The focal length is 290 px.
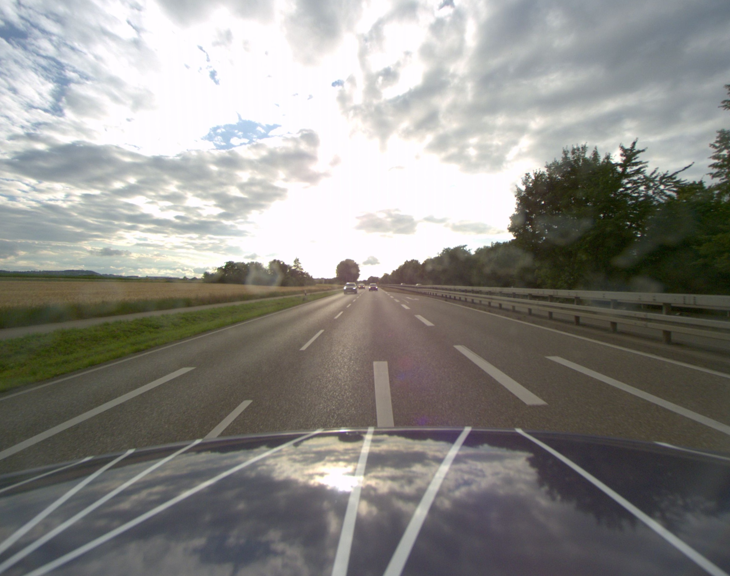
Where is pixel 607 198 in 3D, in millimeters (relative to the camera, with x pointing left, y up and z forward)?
(-16447, 6033, 18888)

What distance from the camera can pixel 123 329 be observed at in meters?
12.0

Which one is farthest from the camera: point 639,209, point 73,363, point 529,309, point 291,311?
point 639,209

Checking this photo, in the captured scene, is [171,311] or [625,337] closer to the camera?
[625,337]

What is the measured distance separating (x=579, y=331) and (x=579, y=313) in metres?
0.62

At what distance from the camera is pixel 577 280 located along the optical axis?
23.8 meters

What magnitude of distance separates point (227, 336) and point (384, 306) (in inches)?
433

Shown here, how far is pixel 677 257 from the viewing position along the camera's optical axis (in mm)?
20089

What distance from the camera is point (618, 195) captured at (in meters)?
21.9

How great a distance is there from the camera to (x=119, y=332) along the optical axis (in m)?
11.7

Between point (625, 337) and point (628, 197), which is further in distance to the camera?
point (628, 197)

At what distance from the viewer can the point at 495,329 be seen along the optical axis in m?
9.43

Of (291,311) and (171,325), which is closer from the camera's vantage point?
(171,325)

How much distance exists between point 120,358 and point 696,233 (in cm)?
3732

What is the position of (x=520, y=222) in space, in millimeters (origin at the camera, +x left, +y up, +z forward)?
(-14943, 6304, 27005)

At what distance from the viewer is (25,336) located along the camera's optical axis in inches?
416

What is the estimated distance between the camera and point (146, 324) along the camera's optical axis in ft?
43.8

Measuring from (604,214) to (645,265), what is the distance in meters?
4.57

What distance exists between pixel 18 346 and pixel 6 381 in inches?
170

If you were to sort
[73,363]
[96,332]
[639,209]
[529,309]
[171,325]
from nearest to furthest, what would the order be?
[73,363] < [529,309] < [96,332] < [171,325] < [639,209]

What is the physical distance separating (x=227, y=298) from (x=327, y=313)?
1707cm

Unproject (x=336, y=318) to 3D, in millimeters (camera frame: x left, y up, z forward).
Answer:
(1314, -1428, 13760)

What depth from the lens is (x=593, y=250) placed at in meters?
21.5
